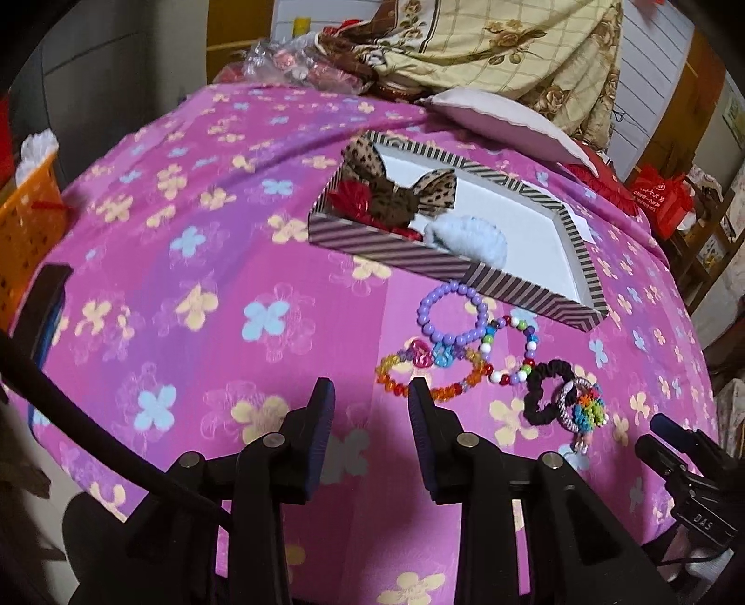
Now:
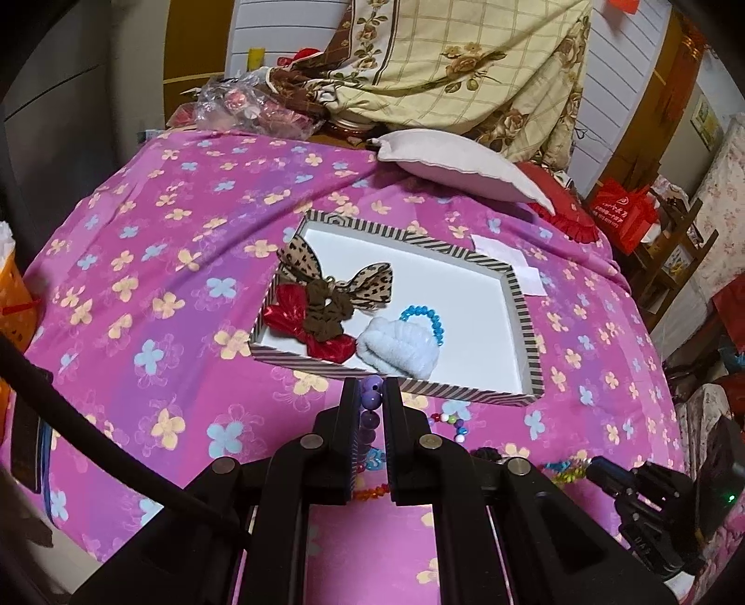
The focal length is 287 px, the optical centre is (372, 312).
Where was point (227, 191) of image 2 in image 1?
[281, 124]
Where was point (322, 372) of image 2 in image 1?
[386, 257]
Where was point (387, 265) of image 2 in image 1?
[451, 171]
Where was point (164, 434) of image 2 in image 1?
[190, 311]
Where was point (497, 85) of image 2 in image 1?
[539, 60]
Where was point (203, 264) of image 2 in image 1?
[259, 168]
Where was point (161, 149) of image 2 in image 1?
[211, 93]
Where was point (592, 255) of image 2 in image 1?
[633, 222]
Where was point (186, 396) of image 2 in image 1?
[225, 272]
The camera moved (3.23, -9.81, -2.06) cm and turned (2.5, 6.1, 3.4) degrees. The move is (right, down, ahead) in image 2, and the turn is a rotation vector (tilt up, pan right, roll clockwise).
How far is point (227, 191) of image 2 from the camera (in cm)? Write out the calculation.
Match in image 1: (281, 124)
Lens distortion: too large to triangulate
Depth ≈ 44.2 cm
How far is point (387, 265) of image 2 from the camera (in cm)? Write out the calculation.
Match in image 1: (451, 171)
Lens distortion: too large to triangulate
Depth ≈ 31.9 cm
